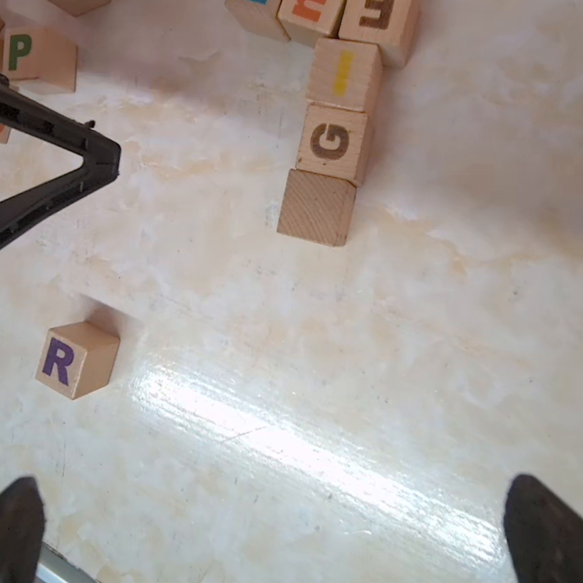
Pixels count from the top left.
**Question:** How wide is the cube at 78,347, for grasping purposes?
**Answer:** 1.6 inches

